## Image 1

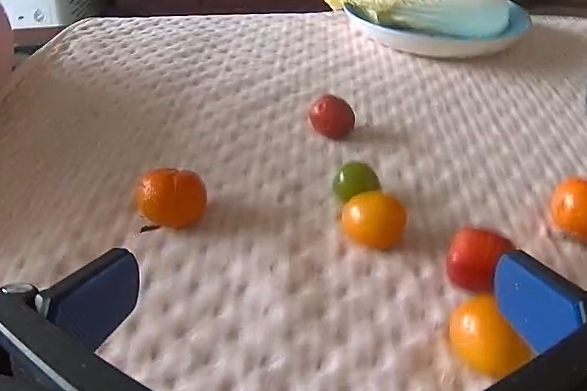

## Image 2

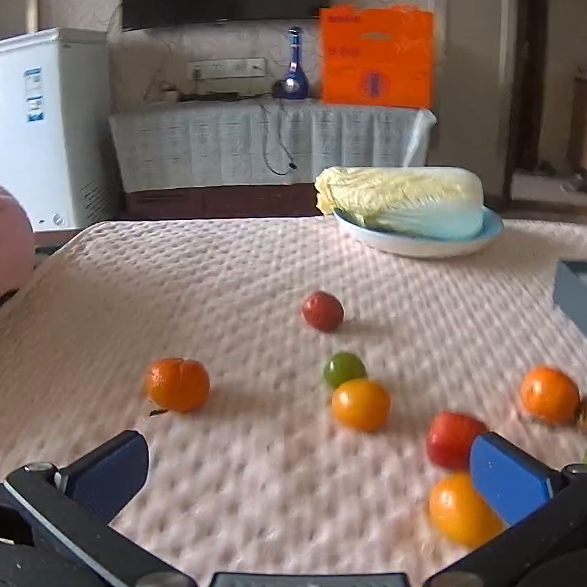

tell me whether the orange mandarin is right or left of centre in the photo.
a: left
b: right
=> a
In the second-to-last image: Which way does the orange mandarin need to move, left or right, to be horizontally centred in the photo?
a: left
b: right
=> b
